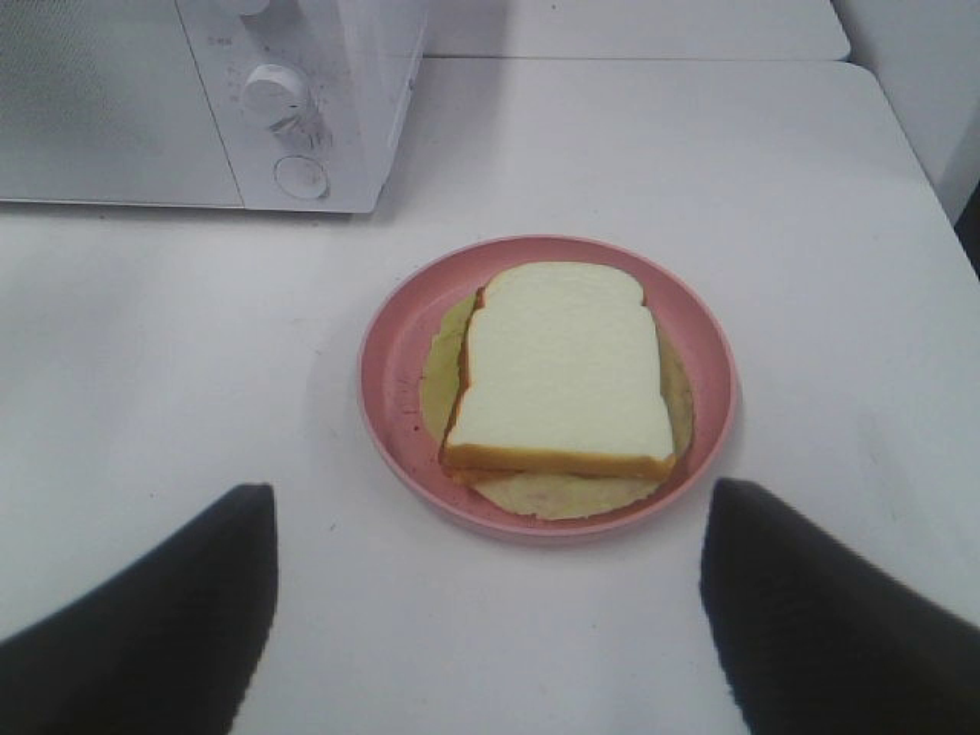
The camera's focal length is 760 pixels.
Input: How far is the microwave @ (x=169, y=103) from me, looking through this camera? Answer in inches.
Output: Its depth is about 19.0in.
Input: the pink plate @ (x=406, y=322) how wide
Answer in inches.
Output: It measures about 8.1in.
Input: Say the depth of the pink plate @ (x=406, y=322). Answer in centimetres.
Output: 46.8cm from the camera.
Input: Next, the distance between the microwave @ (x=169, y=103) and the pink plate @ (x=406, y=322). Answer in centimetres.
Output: Roughly 20.4cm.
